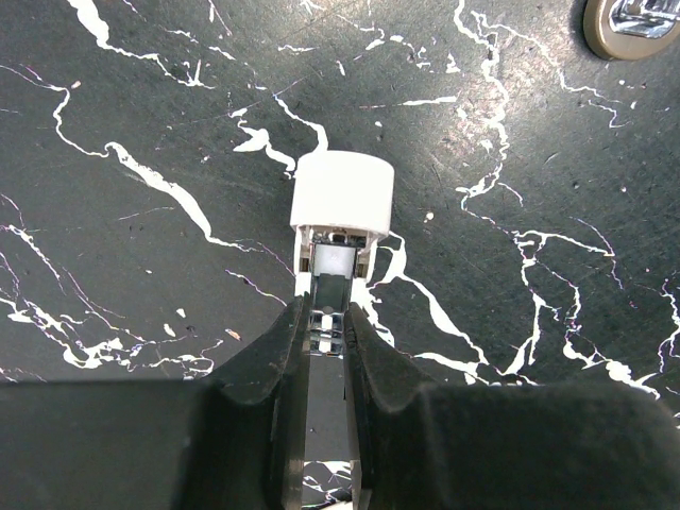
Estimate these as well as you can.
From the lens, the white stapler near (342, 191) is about 9.2 cm away.
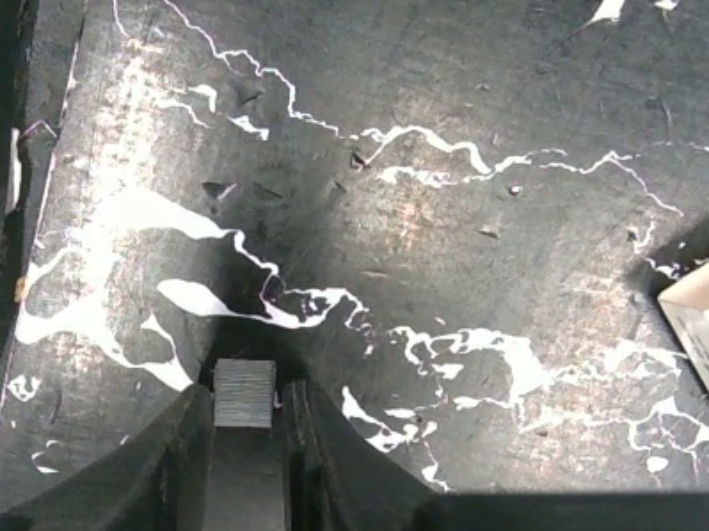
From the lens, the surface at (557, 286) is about 15.2 cm away.
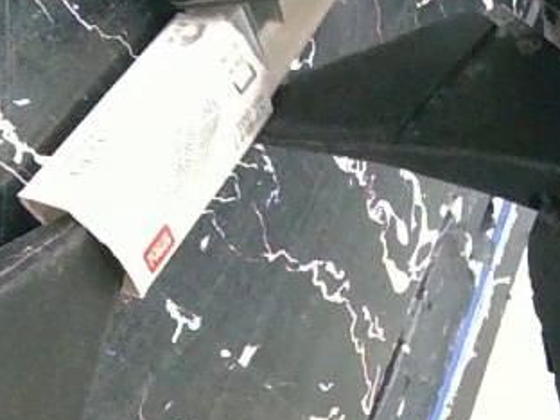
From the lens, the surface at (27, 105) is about 13.4 cm away.
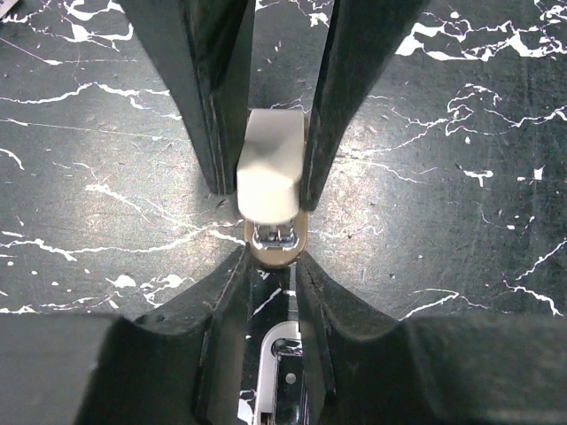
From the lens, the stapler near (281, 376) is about 15.7 cm away.
